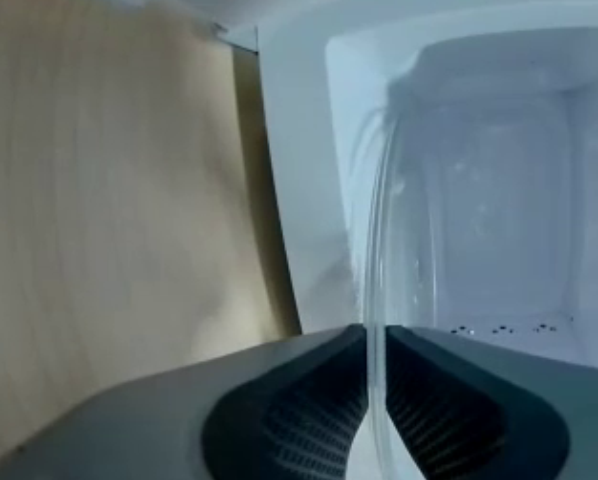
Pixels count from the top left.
The surface at (547, 140) appears at a camera distance of 8.6in.
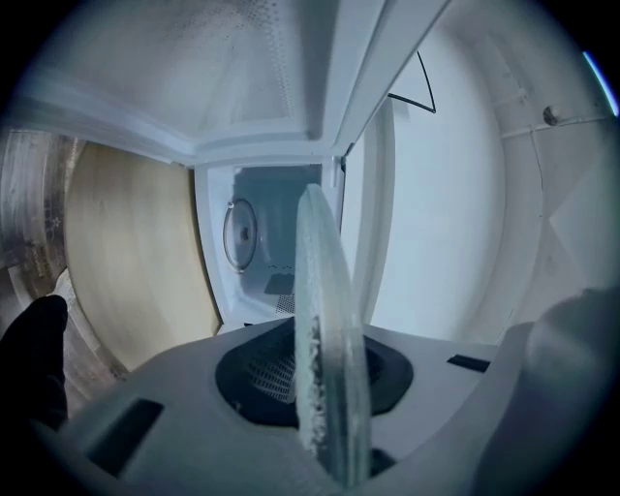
The surface at (289, 295) appears at a camera distance of 13.4in.
